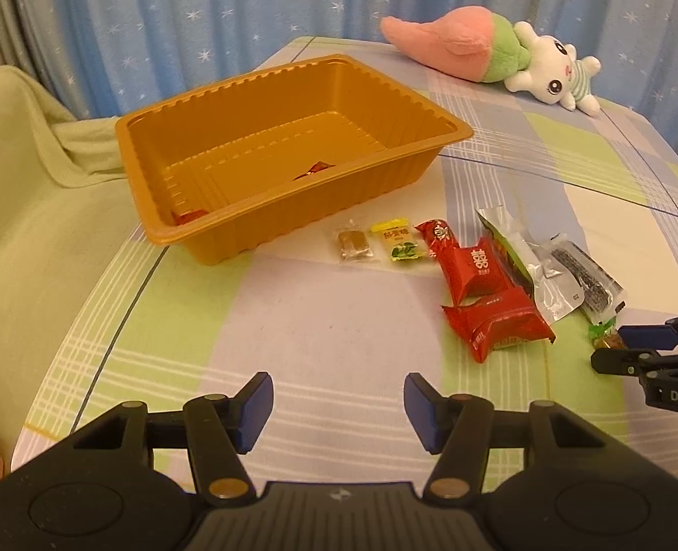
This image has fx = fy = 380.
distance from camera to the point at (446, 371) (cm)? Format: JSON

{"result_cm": 22.6}

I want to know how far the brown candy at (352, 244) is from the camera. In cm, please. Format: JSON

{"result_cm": 27.8}

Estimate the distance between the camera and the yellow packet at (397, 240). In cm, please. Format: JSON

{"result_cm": 28.1}

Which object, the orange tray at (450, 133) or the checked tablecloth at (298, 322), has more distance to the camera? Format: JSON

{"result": "orange tray"}

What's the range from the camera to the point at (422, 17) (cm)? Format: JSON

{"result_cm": 67.7}

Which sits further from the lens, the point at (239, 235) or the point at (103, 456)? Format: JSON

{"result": "point at (239, 235)"}

